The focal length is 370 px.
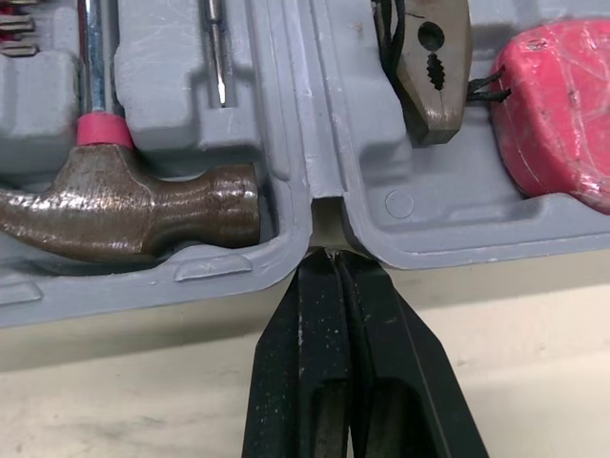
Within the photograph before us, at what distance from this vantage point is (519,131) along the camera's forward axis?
101 mm

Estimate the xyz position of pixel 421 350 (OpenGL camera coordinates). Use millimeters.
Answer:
(20, -20, -64)

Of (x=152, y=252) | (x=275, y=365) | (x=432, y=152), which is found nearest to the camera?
(x=275, y=365)

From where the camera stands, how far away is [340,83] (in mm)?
94

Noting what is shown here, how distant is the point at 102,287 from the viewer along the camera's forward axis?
0.251 feet

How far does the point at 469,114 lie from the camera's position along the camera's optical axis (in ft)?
0.37

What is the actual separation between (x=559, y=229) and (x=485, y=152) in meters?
0.03

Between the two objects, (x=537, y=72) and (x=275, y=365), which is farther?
(x=537, y=72)

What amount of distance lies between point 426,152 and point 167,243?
0.243 ft

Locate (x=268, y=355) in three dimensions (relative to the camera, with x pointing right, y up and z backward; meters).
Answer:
(-0.006, -0.021, -0.065)

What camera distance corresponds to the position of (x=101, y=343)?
0.09 m

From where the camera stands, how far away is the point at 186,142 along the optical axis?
9.2 cm

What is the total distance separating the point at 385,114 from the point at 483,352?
6.9cm

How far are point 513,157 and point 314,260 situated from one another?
6.5cm

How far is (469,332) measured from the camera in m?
0.10

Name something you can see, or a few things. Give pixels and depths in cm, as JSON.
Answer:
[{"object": "hammer", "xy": [123, 205], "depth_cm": 8.1}]

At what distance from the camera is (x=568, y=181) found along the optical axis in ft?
0.31

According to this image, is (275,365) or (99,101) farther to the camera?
(99,101)
